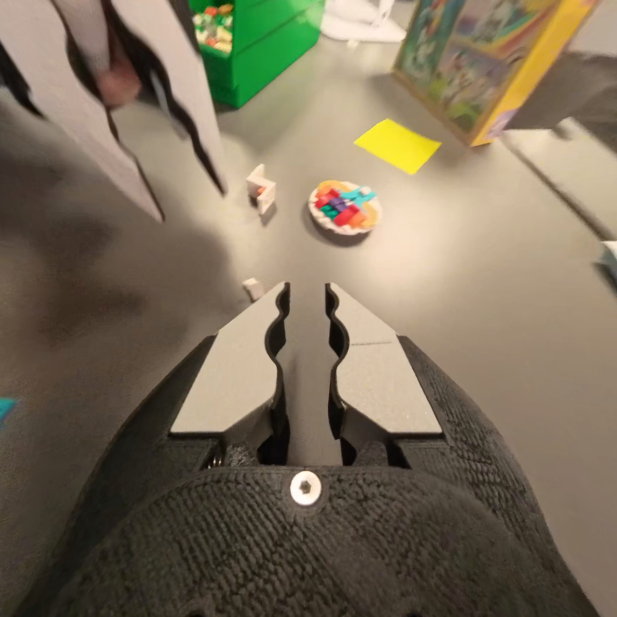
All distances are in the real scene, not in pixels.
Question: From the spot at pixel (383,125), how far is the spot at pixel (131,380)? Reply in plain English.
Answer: It comes to 37.8cm.

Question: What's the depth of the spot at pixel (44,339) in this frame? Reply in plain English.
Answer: That's 15.2cm.

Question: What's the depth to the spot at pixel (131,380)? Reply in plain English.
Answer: 14.8cm or so.

